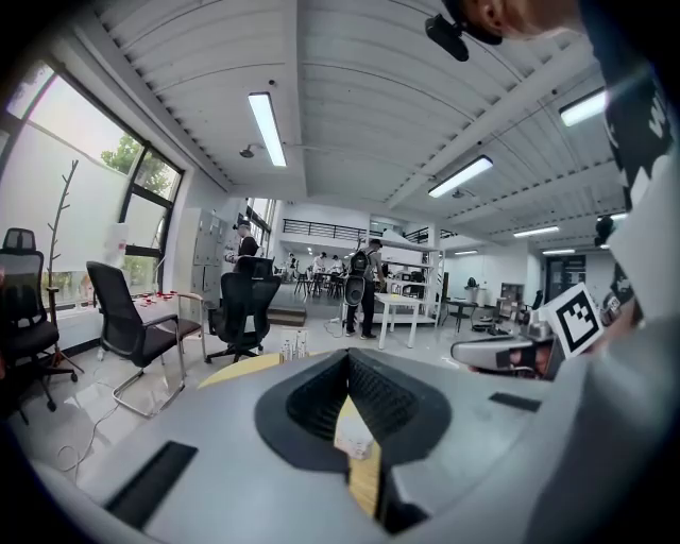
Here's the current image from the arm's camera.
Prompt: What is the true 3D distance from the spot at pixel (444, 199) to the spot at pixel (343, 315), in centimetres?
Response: 335.3 centimetres

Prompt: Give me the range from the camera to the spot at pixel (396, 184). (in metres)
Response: 2.895 metres

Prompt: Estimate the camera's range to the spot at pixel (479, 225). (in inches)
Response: 152.0 inches

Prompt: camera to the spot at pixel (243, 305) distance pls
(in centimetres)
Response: 119.6 centimetres

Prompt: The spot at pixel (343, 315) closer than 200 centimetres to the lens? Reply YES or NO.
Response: NO

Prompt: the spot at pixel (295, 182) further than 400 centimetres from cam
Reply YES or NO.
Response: NO

